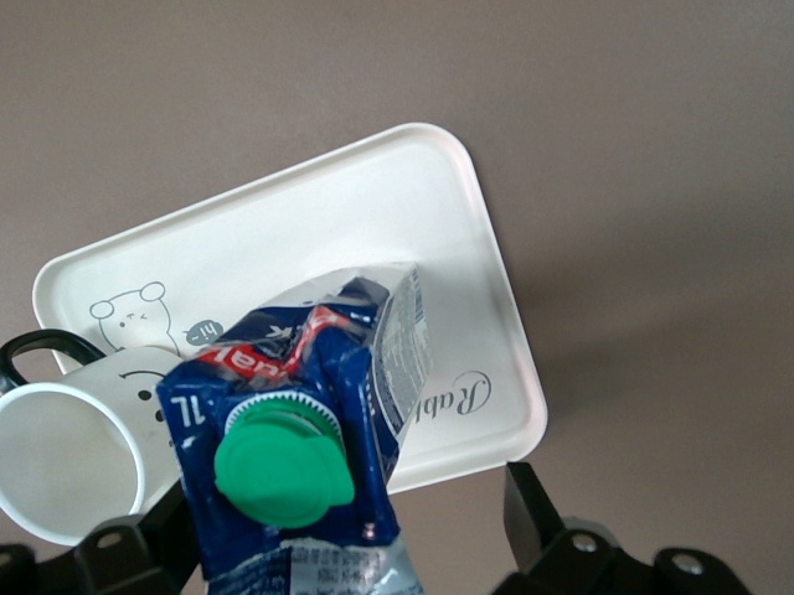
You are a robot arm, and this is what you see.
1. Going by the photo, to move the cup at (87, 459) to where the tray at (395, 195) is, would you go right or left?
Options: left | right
right
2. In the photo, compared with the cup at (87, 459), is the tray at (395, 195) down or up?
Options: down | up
up
